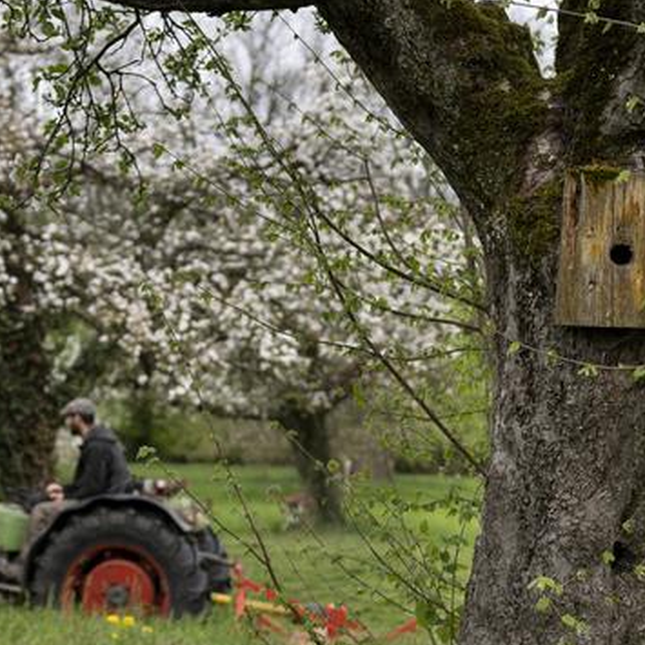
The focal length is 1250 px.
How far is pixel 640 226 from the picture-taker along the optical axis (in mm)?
3294

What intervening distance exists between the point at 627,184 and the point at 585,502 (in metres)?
0.86

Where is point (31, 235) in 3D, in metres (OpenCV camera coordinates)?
(-3.43, -1.02, 14.90)

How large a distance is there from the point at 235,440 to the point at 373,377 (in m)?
16.9

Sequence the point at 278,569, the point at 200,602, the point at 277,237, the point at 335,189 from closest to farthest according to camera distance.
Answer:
the point at 277,237 < the point at 200,602 < the point at 278,569 < the point at 335,189

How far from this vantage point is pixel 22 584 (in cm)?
890

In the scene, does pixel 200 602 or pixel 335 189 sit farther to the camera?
pixel 335 189

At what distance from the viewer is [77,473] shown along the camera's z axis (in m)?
9.10

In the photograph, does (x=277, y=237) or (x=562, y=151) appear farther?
(x=277, y=237)

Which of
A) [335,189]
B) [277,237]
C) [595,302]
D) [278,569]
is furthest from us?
[335,189]

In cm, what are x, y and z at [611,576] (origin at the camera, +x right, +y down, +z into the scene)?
(79, 70, 336)

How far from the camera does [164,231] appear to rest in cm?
1608

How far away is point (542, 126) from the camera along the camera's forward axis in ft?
11.6

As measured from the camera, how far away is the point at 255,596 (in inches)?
368

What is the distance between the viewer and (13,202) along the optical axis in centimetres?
434

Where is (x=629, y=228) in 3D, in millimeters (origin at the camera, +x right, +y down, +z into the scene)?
(811, -249, 3291)

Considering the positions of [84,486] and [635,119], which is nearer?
[635,119]

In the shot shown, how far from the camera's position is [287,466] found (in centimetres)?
2751

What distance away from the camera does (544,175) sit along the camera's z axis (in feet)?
11.5

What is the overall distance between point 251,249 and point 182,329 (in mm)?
1750

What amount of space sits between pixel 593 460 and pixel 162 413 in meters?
16.4

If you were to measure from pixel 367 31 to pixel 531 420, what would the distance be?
122 centimetres

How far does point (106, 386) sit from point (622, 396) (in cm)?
1402
